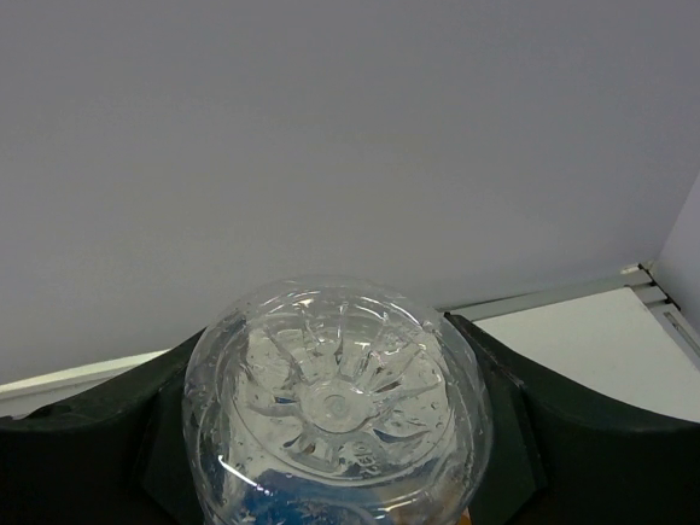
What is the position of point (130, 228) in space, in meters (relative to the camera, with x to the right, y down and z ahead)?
(-0.208, -0.032, 0.446)

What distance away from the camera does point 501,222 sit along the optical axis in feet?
1.734

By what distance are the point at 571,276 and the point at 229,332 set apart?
0.583 metres

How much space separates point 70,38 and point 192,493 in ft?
1.130

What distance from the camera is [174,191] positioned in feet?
1.397

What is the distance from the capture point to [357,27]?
13.98 inches

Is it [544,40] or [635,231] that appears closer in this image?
[544,40]

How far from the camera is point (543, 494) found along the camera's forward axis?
7.0cm

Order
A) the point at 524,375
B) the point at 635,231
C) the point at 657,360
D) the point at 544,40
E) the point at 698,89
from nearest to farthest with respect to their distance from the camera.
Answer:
the point at 524,375 < the point at 544,40 < the point at 698,89 < the point at 657,360 < the point at 635,231

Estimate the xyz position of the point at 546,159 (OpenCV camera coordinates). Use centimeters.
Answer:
(19.7, -10.3, 47.7)

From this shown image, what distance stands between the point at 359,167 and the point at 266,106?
104 mm

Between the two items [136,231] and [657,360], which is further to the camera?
[657,360]

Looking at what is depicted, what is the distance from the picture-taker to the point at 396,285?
57.1 cm

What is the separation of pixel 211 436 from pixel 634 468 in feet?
0.290

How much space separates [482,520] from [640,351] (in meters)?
0.515

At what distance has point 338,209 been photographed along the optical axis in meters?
0.475

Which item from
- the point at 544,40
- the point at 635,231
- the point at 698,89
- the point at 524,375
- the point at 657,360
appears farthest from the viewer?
the point at 635,231

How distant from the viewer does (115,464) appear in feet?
0.225

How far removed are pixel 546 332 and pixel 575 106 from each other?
0.255 m

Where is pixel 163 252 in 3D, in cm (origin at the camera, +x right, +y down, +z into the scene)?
(-18.7, -1.0, 47.3)

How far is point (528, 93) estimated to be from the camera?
0.421 m

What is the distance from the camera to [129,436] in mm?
73

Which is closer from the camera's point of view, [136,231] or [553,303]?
[136,231]
